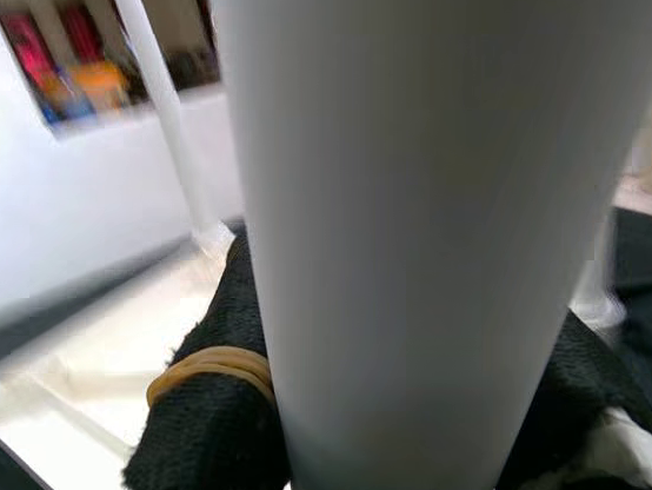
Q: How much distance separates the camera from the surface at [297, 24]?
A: 4.1 cm
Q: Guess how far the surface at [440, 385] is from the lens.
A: 6.2 cm
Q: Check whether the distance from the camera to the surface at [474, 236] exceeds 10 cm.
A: No
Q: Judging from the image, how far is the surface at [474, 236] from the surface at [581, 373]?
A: 3.0 cm
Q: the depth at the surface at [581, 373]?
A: 6.4 cm
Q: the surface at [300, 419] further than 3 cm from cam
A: Yes
